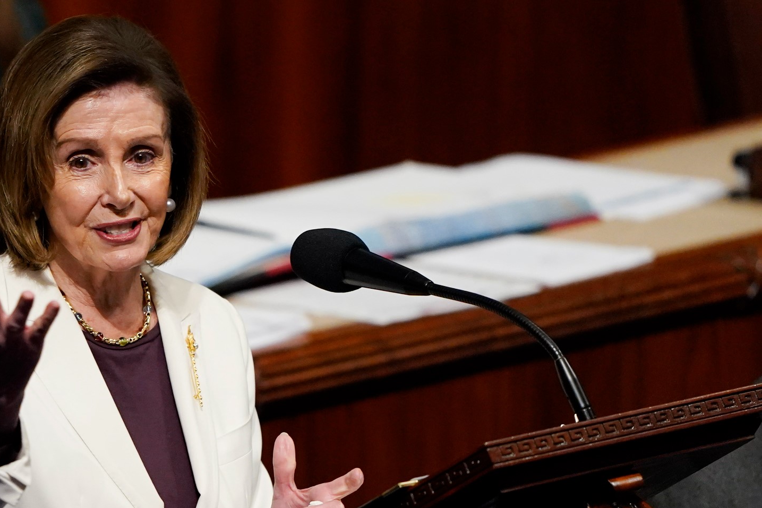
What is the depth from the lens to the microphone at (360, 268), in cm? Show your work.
Edges: (294, 241), (585, 393)
Physical size parallel to the image plane ~ 30.0 cm
Size in the image = sqrt((585 - 294)**2 + (393 - 241)**2) = 328 px
Focal length ~ 9480 px
Distance from the camera = focal length * physical size / size in the image = 9480 * 30.0 / 328 = 867.1 cm
